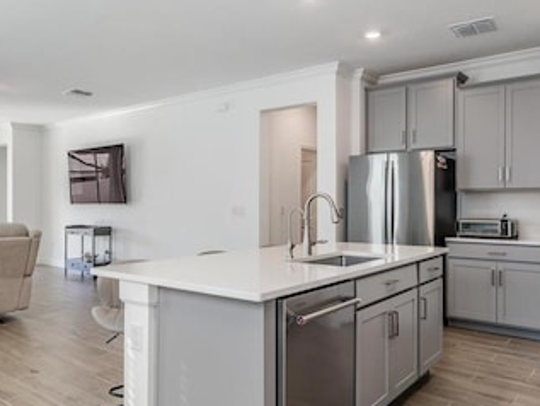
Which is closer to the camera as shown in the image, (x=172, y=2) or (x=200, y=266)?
(x=200, y=266)

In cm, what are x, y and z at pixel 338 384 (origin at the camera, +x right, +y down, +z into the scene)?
(29, 80, 213)

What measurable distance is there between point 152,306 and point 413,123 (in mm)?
3985

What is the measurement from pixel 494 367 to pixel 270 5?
10.4ft

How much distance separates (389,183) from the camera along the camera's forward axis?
4936mm

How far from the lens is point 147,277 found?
203cm

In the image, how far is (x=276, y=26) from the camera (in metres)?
4.09

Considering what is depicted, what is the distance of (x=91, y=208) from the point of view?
8172 mm

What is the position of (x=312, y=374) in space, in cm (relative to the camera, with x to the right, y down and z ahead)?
(17, 70, 196)

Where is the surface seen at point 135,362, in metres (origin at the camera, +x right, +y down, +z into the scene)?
(-0.61, 0.72, 2.11)

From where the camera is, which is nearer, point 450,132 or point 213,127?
point 450,132

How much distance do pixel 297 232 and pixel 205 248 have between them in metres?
1.38

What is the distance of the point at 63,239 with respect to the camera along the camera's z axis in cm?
889

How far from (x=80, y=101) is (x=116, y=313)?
201 inches

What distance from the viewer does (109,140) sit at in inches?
307

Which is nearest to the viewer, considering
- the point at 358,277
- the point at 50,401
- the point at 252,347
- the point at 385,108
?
the point at 252,347

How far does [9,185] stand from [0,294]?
4840 mm

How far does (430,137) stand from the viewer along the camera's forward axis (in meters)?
5.14

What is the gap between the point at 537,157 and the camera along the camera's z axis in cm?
460

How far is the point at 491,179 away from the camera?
4.83 metres

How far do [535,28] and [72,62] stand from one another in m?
4.43

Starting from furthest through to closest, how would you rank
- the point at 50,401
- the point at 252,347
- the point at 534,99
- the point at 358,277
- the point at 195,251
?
the point at 195,251 → the point at 534,99 → the point at 50,401 → the point at 358,277 → the point at 252,347
